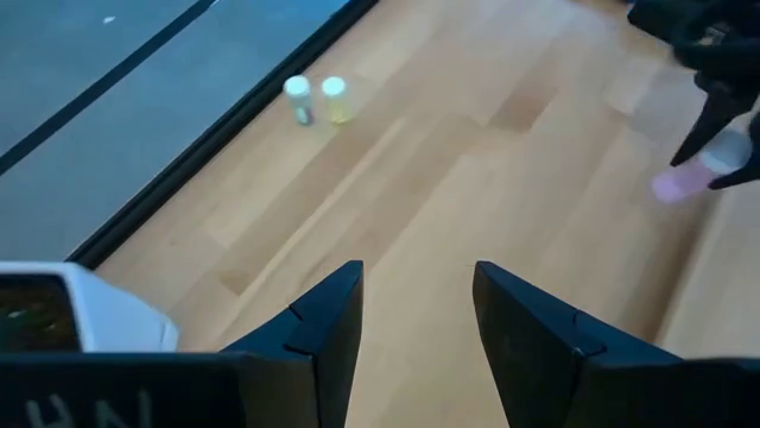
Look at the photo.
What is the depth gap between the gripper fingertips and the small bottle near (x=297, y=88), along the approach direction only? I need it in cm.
35.7
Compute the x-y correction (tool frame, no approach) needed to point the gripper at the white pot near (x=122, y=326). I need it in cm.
21.9 to the left, 13.0 down
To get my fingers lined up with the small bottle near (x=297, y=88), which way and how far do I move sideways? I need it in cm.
10.8 to the left
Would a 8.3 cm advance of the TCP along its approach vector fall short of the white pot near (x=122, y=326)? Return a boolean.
True
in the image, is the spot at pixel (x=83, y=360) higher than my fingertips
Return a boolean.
False
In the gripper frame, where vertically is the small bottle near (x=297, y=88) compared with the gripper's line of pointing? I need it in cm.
4.4 up
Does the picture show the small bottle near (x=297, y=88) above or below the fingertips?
Above
